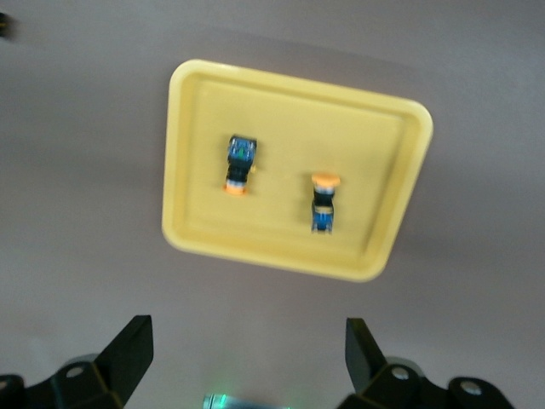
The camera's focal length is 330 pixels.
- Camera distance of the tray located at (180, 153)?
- The photo places the tray located at (180, 153) at a depth of 0.453 m.
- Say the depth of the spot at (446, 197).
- The photo places the spot at (446, 197) at a depth of 0.467 m.
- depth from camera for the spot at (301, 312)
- From the look of it, the spot at (301, 312) is 0.554 m from the camera.
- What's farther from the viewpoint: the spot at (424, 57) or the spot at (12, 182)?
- Of the spot at (424, 57) and the spot at (12, 182), the one with the larger depth is the spot at (12, 182).
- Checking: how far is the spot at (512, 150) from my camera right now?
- From the lens, the spot at (512, 150) is about 0.438 m away.
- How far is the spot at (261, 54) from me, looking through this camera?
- Relative to the camera, the spot at (261, 54) sits at a depth of 0.411 m.
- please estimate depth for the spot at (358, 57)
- The spot at (358, 57) has a depth from the camera of 0.407 m.
